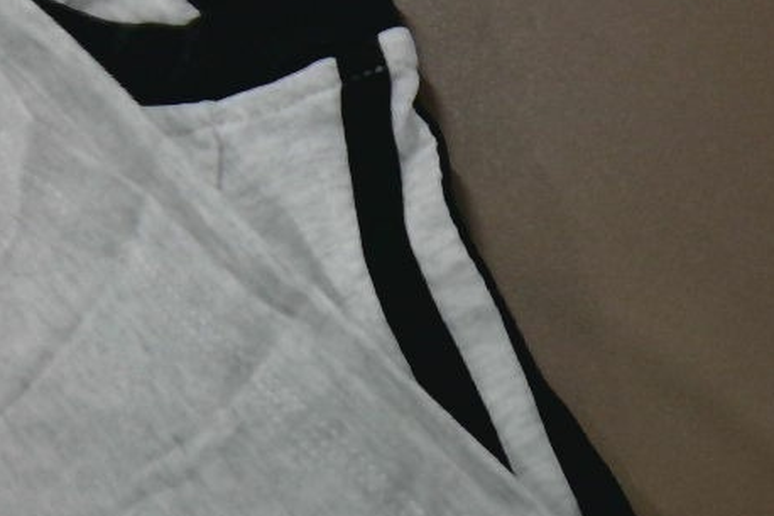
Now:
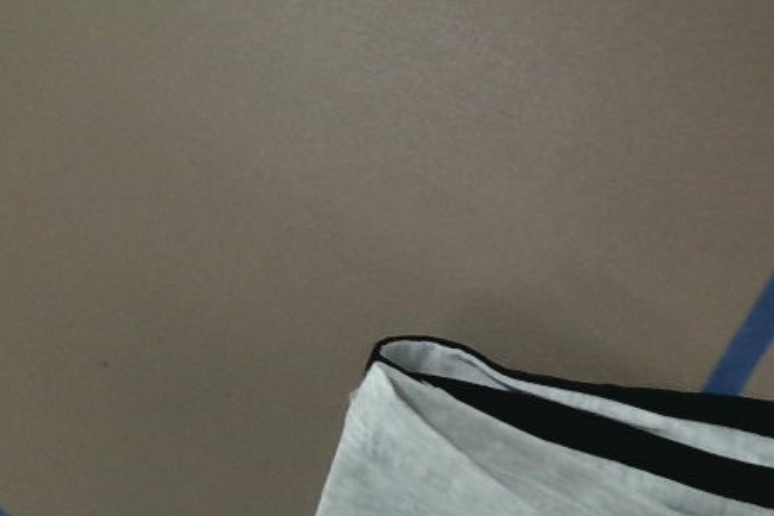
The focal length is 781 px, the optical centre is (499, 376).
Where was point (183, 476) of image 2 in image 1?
out of view
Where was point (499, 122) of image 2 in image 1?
out of view
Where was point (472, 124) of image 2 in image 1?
out of view
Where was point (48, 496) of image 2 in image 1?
out of view
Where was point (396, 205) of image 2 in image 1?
out of view
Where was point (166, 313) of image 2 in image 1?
out of view
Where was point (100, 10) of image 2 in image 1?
out of view
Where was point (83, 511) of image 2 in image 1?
out of view
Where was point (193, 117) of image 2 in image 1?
out of view
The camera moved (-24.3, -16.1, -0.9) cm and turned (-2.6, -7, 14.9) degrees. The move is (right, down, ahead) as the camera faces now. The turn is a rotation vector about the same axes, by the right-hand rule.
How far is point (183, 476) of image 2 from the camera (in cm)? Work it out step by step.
In image 1: out of view, so can't triangulate
Depth ≈ 27.3 cm
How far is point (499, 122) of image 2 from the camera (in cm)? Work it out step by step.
In image 1: out of view, so can't triangulate
Depth ≈ 24.8 cm
